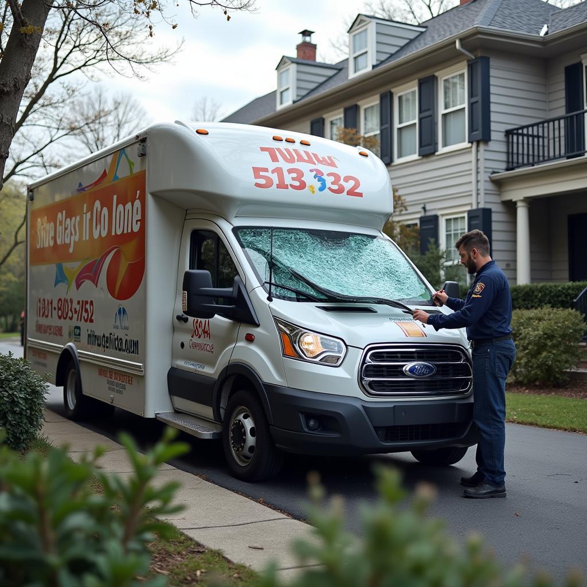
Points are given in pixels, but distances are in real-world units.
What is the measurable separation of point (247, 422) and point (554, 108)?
586 inches

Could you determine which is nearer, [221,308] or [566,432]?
[221,308]

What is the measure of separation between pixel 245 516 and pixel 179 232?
332 centimetres

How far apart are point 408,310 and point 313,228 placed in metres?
1.28

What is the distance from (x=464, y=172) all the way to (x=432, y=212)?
1540 mm

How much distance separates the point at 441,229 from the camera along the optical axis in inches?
766

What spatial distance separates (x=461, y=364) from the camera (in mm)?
6473

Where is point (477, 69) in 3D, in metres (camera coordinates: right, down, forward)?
(4.25, -5.16, 17.89)

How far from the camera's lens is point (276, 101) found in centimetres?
2906

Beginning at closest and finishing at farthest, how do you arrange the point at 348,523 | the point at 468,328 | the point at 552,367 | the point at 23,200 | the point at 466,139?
the point at 348,523 < the point at 468,328 < the point at 552,367 < the point at 466,139 < the point at 23,200

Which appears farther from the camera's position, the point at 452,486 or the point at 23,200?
the point at 23,200

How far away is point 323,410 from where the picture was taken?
5883 mm

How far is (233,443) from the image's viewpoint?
666 cm

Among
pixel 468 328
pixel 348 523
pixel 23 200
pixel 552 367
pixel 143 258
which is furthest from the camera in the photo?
pixel 23 200

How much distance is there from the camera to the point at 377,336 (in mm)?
6074

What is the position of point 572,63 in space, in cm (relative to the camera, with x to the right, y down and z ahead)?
(642, -527, 1781)

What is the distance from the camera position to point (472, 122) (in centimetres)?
1811

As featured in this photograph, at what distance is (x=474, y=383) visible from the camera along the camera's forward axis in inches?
247

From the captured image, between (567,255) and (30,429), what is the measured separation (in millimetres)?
14498

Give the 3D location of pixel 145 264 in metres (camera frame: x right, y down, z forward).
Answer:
(-1.46, -0.28, 7.62)

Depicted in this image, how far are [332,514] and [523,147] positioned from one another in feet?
56.9

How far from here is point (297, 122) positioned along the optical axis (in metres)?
25.0
